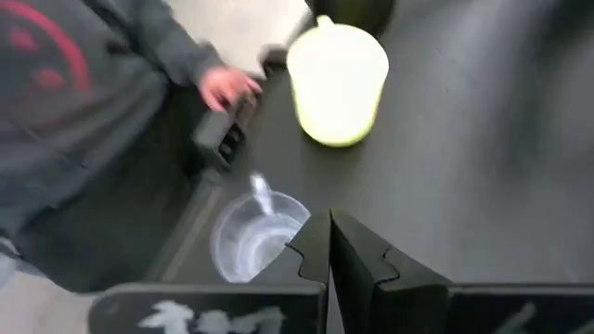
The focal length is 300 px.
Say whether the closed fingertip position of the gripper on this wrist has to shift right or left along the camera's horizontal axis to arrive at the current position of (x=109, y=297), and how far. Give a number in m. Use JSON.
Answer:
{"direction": "left", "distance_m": 0.033}

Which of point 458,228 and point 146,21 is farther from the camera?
point 146,21

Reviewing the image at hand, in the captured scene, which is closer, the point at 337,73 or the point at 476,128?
the point at 337,73

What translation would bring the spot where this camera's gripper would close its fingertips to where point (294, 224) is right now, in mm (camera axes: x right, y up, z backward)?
(-15, -34, -171)

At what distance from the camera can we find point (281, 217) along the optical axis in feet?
0.936

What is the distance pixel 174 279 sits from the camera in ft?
0.888

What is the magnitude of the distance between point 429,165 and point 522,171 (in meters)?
0.081

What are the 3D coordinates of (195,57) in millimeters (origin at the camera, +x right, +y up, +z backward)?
(-148, 158, -432)

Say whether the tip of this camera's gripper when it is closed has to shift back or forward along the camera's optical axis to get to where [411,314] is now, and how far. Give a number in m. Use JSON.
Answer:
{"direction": "back", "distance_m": 0.067}

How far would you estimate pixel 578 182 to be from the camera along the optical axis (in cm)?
26.3

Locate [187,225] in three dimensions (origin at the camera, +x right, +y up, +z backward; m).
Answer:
(-0.108, -0.055, -0.291)

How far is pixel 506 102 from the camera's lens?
307 mm

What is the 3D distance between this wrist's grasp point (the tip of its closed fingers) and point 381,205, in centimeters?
18.2

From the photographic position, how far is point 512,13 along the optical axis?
0.356 metres

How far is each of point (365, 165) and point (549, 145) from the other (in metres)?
0.171

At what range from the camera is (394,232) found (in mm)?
266

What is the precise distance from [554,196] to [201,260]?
1.038 feet

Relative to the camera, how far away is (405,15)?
0.378m

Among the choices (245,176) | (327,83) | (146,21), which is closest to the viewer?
(327,83)

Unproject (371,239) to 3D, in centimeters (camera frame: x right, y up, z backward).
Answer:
(1.8, -1.8, -7.7)

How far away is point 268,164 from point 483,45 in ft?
0.909

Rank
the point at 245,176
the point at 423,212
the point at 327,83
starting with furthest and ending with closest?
the point at 245,176
the point at 423,212
the point at 327,83

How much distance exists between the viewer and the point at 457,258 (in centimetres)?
25.1

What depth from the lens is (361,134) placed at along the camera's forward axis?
0.299m

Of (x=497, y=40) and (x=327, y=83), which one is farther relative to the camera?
(x=497, y=40)

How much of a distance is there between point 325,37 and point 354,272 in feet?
0.739

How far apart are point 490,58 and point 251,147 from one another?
11.02 inches
